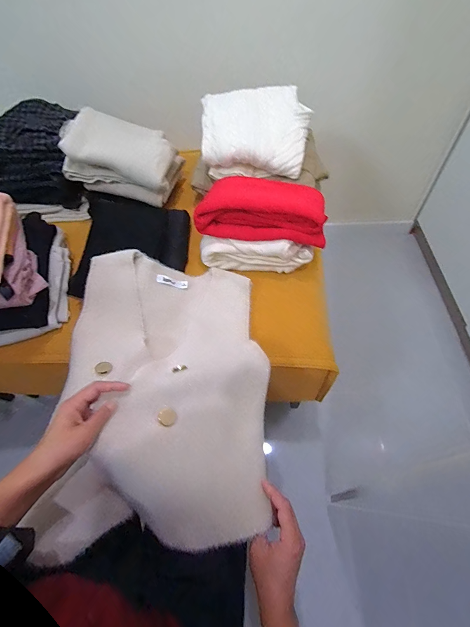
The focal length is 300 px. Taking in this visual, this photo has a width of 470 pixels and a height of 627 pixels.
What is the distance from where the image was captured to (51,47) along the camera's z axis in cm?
101.7

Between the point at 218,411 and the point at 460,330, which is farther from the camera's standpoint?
the point at 460,330

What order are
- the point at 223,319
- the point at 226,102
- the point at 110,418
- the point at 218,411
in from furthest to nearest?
the point at 226,102
the point at 223,319
the point at 218,411
the point at 110,418

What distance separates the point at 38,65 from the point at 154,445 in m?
1.339

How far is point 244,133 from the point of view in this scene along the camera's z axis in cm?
63.8

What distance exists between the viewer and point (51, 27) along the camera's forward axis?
0.963 metres

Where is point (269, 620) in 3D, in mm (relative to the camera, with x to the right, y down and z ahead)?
(38, 346, 338)

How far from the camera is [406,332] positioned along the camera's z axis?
1.021m

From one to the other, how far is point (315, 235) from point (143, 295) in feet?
1.119

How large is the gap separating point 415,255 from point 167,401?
1028mm

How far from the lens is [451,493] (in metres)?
0.748

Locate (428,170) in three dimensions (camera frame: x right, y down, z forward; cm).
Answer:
(64.6, -47.5, 99.8)

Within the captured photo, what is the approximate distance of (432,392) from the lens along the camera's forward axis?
888mm

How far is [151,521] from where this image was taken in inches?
15.39

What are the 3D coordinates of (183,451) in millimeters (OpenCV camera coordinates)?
(-71, 189, 410)

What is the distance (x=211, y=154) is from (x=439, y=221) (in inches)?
32.50

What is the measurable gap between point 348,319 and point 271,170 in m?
0.699

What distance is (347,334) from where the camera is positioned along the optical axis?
114.0cm

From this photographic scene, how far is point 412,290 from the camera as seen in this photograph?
1.050 metres

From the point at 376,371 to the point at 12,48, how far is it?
62.49 inches

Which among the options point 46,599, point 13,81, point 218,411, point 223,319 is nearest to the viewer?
point 46,599

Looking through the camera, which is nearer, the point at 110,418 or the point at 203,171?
the point at 110,418

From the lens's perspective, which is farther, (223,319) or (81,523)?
(223,319)
